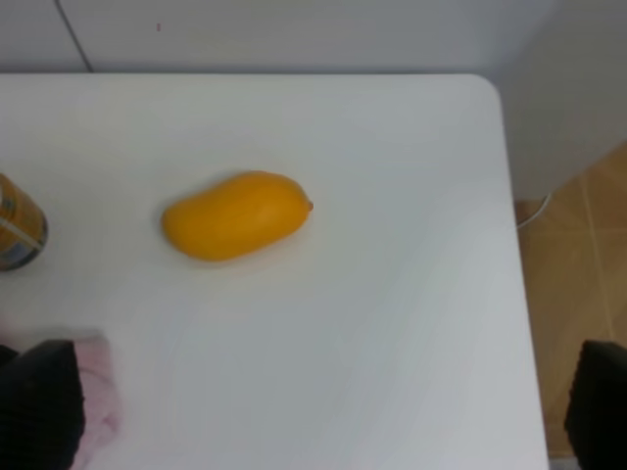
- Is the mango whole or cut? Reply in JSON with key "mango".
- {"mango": "whole"}
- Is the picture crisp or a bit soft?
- a bit soft
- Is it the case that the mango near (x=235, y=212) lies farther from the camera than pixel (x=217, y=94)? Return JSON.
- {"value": false}
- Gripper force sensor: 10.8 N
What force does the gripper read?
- 10.8 N
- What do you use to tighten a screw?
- a screwdriver
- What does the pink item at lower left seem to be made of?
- It seems to be made of soft fabric.
